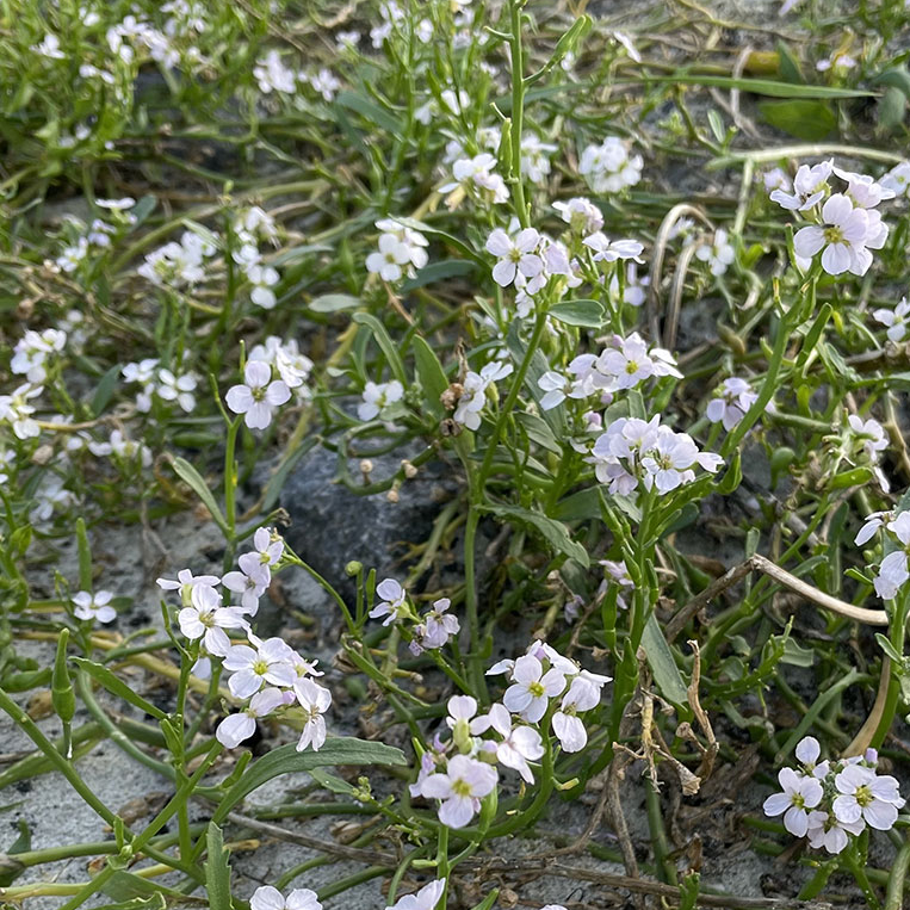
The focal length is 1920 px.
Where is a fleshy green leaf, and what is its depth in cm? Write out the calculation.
Position in the image: (307, 765)
Opposite edges: (227, 787), (392, 746)
Span in pixels = sqrt((392 - 227)^2 + (787 - 746)^2) = 170 px
Physical span ≈ 3.4 cm
Distance = focal length * physical span / span in pixels = 1920 * 3.4 / 170 = 38.4 cm
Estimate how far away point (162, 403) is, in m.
0.54
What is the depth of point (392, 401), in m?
0.48
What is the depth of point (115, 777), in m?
0.48
